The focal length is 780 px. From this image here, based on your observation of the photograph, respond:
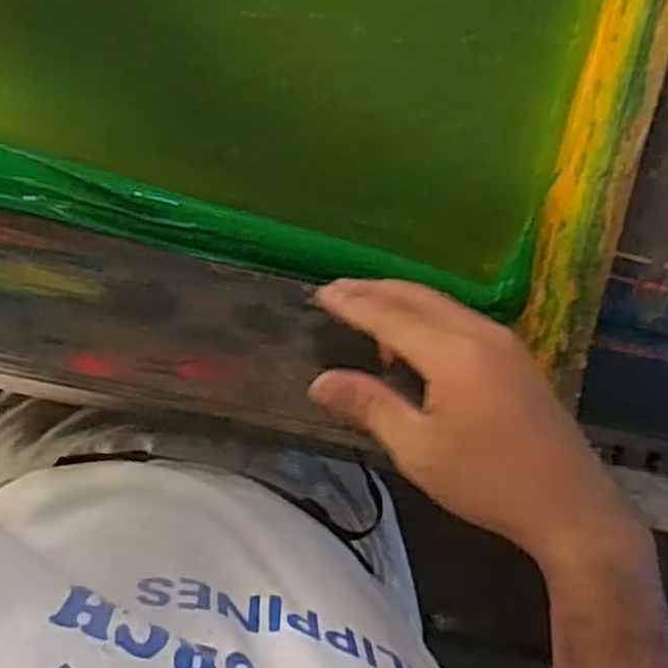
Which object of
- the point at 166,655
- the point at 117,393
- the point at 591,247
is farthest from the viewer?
the point at 591,247

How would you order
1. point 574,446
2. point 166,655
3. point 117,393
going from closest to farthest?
point 166,655, point 574,446, point 117,393

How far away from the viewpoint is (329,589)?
36.9 centimetres

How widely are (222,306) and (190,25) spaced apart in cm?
18.6

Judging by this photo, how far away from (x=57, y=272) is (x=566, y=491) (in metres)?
0.292

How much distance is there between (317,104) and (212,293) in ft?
0.483

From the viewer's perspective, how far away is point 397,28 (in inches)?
19.80

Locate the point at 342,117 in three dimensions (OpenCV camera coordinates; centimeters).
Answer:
(0.5, -14.1, 50.5)

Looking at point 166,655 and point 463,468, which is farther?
point 463,468

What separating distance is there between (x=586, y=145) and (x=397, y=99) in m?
0.128

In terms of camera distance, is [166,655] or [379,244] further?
[379,244]

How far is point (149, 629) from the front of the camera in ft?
0.903

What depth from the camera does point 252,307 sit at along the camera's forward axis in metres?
0.458

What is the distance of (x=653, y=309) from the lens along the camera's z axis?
0.575 m

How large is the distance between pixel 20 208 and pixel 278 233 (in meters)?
0.163

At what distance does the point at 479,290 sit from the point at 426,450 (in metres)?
0.187

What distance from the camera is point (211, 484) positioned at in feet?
1.377

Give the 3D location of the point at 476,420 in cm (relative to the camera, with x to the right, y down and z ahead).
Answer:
(6.2, 3.8, 35.5)

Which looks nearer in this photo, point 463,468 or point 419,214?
point 463,468

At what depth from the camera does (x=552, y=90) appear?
52.8cm

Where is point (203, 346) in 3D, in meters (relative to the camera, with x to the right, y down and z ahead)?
(-0.074, 0.007, 0.433)

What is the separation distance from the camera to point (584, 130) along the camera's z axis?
1.735ft

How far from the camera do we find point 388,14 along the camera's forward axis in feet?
1.641
